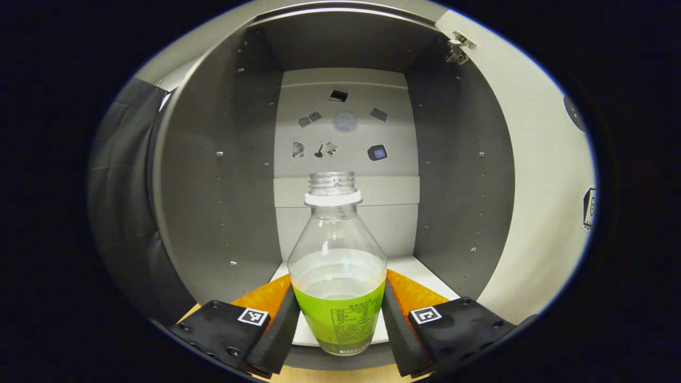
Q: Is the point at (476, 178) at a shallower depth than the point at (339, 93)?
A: yes
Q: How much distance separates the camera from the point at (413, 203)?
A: Roughly 376 millimeters from the viewpoint.
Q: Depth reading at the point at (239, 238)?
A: 218 millimeters.
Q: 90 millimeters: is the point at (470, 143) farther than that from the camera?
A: yes
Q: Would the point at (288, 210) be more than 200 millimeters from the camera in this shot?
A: yes
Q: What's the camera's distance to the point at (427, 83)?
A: Roughly 274 millimeters.
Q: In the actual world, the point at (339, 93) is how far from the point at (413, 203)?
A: approx 369 millimeters
